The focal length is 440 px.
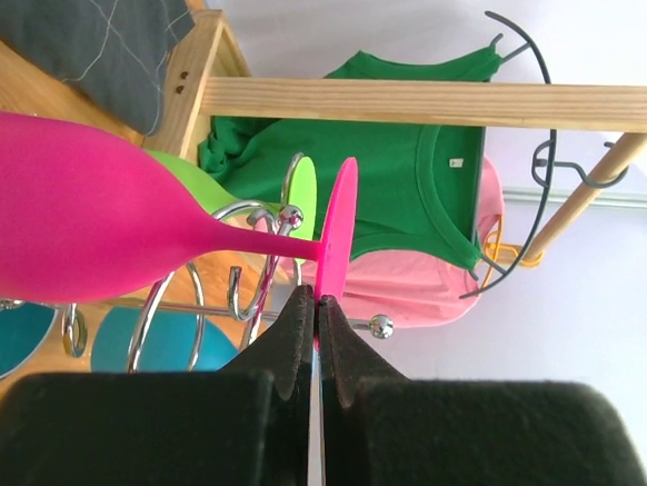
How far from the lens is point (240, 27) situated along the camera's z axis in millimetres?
694

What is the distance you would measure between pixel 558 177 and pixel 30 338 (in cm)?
97.2

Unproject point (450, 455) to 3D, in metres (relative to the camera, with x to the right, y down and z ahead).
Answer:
(0.009, 0.015, 0.030)

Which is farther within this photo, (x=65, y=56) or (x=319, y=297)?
(x=65, y=56)

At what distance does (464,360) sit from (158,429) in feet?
3.412

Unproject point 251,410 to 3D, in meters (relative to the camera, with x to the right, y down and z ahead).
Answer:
(-0.006, 0.013, 0.034)

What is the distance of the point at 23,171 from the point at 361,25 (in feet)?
2.124

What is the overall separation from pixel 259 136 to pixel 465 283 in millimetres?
537

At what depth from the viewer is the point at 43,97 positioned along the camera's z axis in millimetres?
363

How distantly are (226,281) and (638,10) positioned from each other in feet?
2.415

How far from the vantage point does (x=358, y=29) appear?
0.670 m

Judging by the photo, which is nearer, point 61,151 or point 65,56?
point 61,151

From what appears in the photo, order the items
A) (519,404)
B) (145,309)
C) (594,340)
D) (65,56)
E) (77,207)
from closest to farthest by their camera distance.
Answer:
1. (519,404)
2. (77,207)
3. (145,309)
4. (65,56)
5. (594,340)

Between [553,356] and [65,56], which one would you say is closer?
[65,56]

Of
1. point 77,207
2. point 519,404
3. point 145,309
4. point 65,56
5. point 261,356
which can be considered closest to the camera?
point 519,404

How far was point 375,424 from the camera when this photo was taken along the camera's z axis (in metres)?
0.032

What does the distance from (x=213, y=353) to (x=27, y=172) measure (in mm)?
264

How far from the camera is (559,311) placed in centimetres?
96.4

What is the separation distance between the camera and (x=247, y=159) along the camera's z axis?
0.659 metres

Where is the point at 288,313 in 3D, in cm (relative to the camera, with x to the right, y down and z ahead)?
(-0.9, 1.8, 11.2)

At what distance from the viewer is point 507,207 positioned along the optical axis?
101.2cm

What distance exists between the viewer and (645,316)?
0.917 meters

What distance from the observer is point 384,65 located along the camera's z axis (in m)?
0.601
